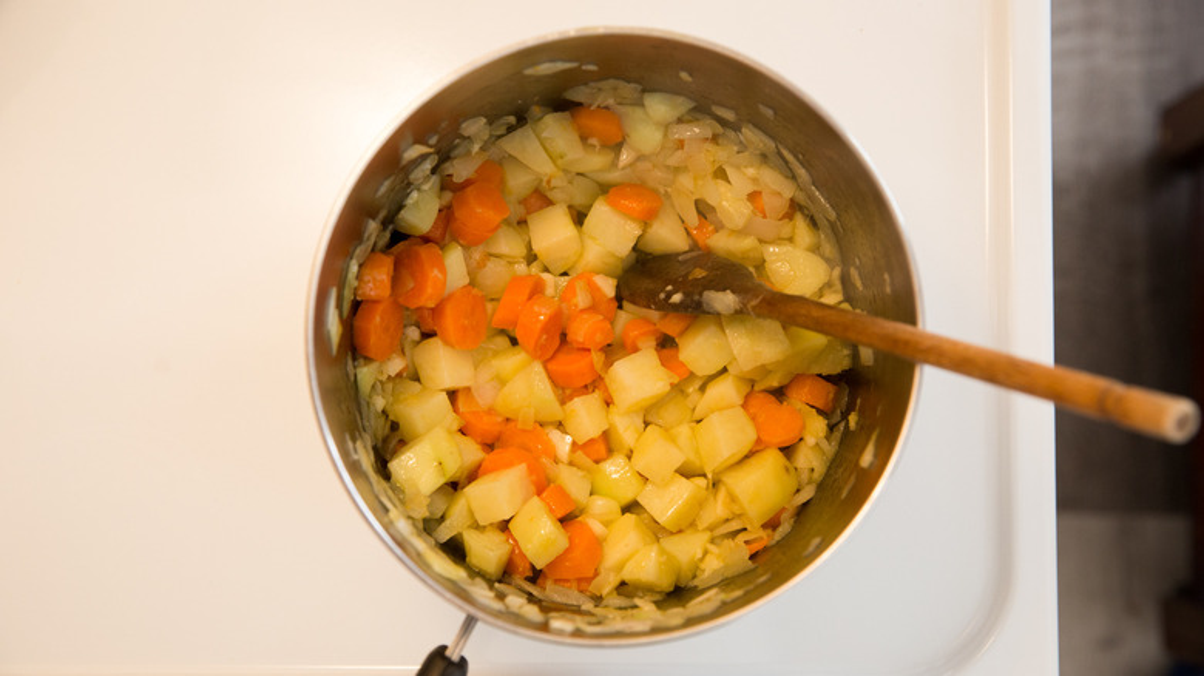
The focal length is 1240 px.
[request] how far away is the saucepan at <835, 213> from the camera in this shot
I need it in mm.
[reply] 460 millimetres
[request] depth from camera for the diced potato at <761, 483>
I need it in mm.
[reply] 463 millimetres
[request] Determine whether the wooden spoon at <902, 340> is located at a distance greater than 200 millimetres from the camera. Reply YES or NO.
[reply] YES
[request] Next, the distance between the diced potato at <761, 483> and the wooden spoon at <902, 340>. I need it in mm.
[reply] 102 millimetres
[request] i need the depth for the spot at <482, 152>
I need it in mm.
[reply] 477 millimetres
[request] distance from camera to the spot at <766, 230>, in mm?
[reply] 486 millimetres
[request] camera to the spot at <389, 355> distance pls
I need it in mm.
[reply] 466 millimetres
